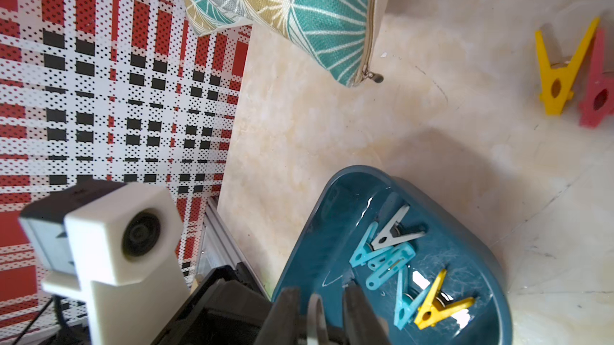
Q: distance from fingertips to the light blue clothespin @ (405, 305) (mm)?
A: 165 mm from the fingertips.
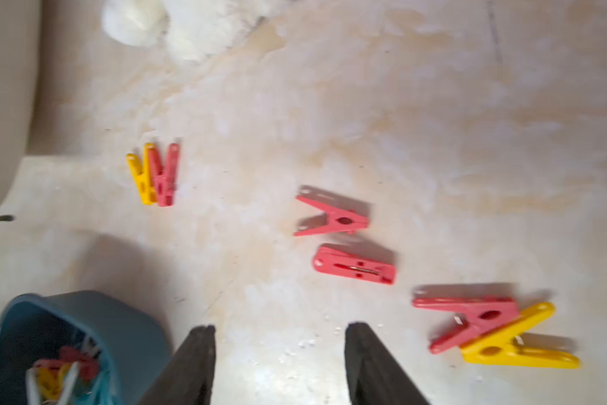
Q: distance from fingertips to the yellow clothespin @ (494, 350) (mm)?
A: 156 mm from the fingertips.
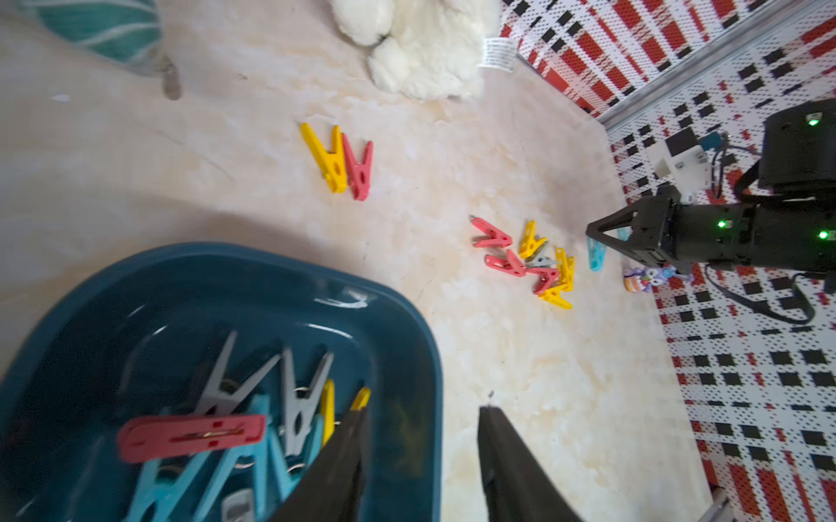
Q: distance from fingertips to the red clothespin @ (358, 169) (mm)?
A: 195 mm from the fingertips.
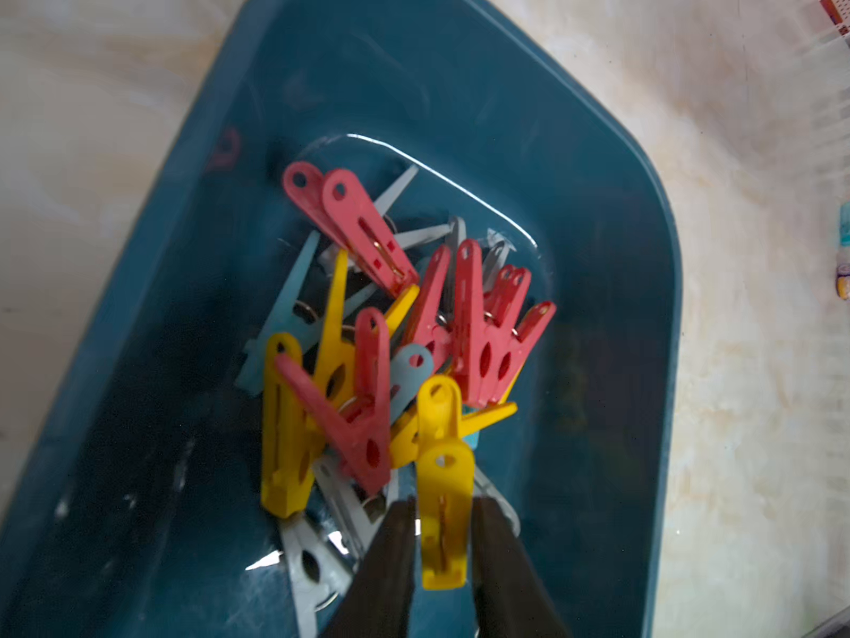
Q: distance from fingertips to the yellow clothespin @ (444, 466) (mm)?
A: 14 mm from the fingertips.
